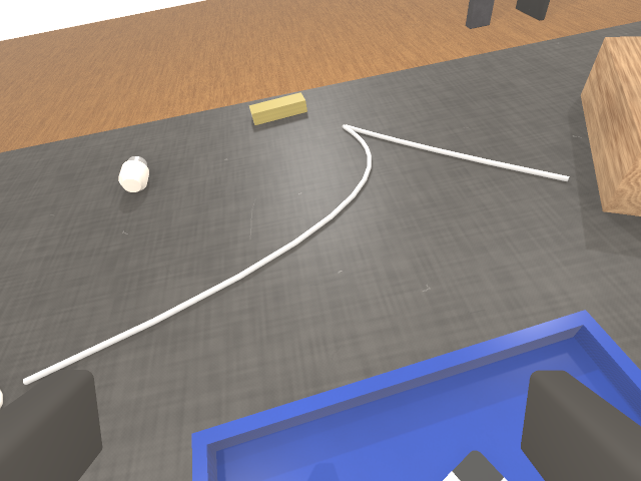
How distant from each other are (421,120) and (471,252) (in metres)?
0.169

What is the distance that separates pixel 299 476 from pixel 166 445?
70mm

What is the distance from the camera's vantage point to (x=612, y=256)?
22.0cm

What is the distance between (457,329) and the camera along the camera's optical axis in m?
0.201

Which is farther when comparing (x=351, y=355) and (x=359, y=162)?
(x=359, y=162)

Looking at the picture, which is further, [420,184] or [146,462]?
[420,184]

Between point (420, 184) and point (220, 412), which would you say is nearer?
point (220, 412)

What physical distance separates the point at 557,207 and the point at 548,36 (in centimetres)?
259.2

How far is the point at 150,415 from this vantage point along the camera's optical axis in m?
0.190

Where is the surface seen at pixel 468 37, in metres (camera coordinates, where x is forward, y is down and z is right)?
(2.326, -1.319, 0.961)

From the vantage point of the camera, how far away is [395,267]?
23.5 centimetres

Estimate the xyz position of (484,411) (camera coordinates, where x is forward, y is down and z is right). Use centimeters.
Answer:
(16.9, 8.1, 7.7)

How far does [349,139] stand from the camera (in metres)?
0.343

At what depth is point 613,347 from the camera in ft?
0.552

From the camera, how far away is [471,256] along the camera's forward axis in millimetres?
233

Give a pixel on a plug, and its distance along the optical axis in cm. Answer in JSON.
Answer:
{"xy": [134, 174], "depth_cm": 31.4}

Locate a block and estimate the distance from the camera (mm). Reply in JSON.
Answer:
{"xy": [277, 108], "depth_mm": 379}

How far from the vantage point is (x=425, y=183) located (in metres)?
0.287

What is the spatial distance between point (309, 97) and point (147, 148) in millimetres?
187
